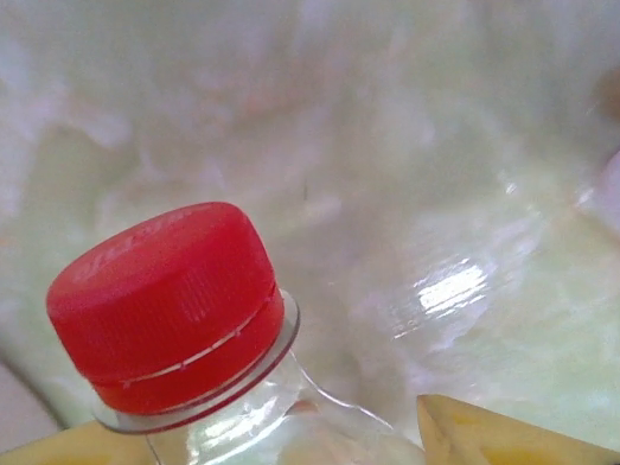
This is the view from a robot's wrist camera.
> Which of these two is further from the camera: the spot at [263, 325], the spot at [142, 56]? Reply in plain English.
Of the spot at [263, 325] and the spot at [142, 56], the camera is farther from the spot at [142, 56].
> Where along the depth axis is the red-capped bottle located at [166, 311], counting from the camera? Reply in plain English.
Looking through the camera, the red-capped bottle located at [166, 311] is about 2.5 inches away.
> Quick sanity check: the spot at [486, 294] more than 10 inches out from the camera? Return a boolean.
false
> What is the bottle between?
The yellow gripper fingers
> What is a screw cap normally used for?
It seals a bottle so the contents don't spill.
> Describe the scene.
A clear plastic bottle with a red screw cap is seen close up at the lower left. Behind it is a glossy, marbled surface in pale green, white and pinkish tones with a bright reflection. Yellow gripper fingers show along the bottom edge.
